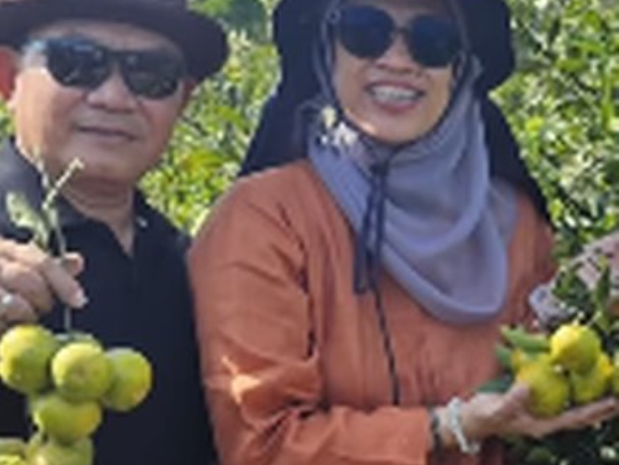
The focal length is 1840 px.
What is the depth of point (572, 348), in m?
1.916
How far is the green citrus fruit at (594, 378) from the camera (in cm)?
194.1
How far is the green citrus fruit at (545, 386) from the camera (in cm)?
194.1
